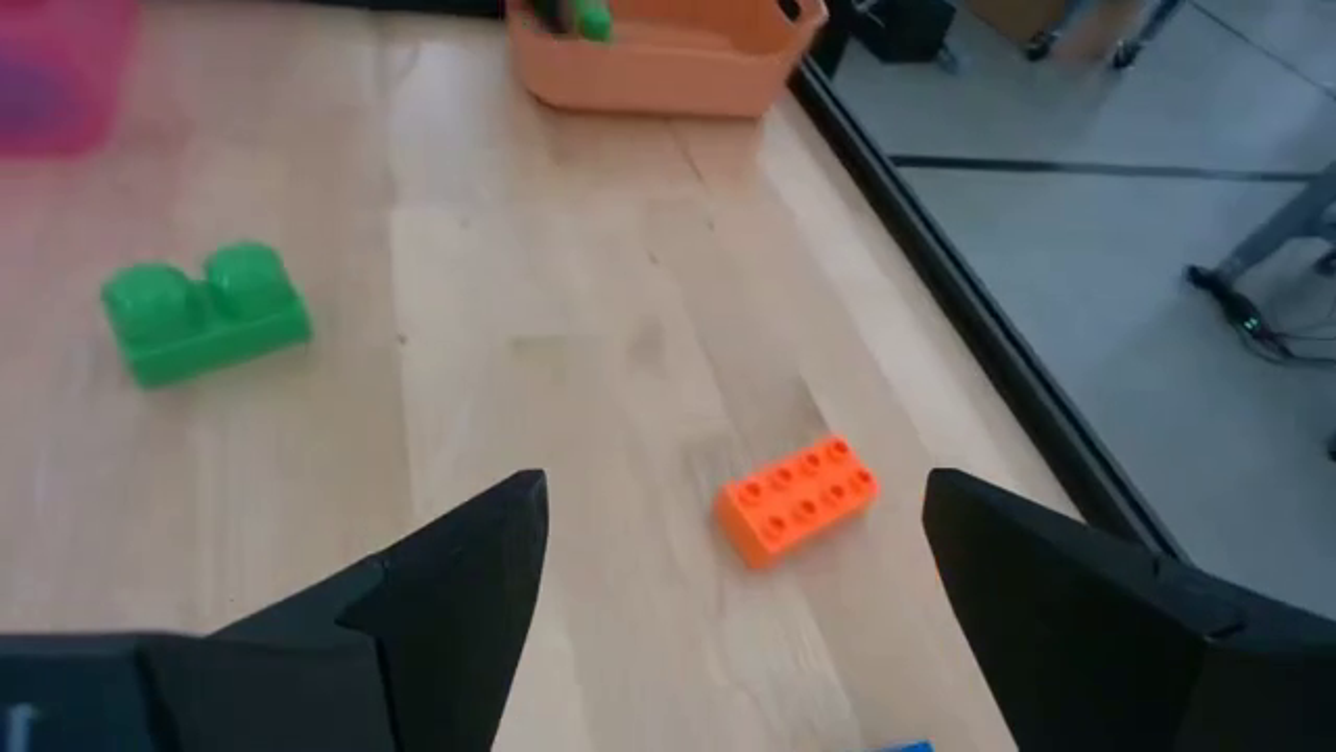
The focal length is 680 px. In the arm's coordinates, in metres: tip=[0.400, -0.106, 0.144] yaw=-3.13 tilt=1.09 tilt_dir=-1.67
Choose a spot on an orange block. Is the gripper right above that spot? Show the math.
Orange block: pixel (815, 489)
Going straight down, the gripper lands at: (610, 727)
Error right in the image: about 0.074 m
Error up in the image: about 0.087 m
Image right, in the arm's axes = (cos(yaw), sin(yaw)) = (cos(-3.13), sin(-3.13)) = (-1.000, -0.012)
Image up, in the arm's axes = (-sin(yaw), cos(yaw)) = (0.012, -1.000)
Move = error right * image right + error up * image up = 0.074 * (-1.000, -0.012) + 0.087 * (0.012, -1.000) = (-0.073, -0.088) m
New position = tip + move = (0.400, -0.106) + (-0.073, -0.088) = (0.327, -0.194) m
Distance to move = sqrt((-0.073)^2 + (-0.088)^2) = 0.114 m
Lined up (within 0.02 m)? 0.114 >= 0.02, so no
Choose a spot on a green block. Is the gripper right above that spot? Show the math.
Green block: pixel (193, 324)
Going straight down, the gripper lands at: (610, 727)
Error right in the image: about -0.169 m
Error up in the image: about 0.120 m
Image right, in the arm's axes = (cos(yaw), sin(yaw)) = (cos(-3.13), sin(-3.13)) = (-1.000, -0.012)
Image up, in the arm's axes = (-sin(yaw), cos(yaw)) = (0.012, -1.000)
Move = error right * image right + error up * image up = -0.169 * (-1.000, -0.012) + 0.120 * (0.012, -1.000) = (0.170, -0.118) m
New position = tip + move = (0.400, -0.106) + (0.170, -0.118) = (0.570, -0.224) m
Distance to move = sqrt(0.170^2 + (-0.118)^2) = 0.207 m
Lined up (within 0.02 m)? 0.207 >= 0.02, so no
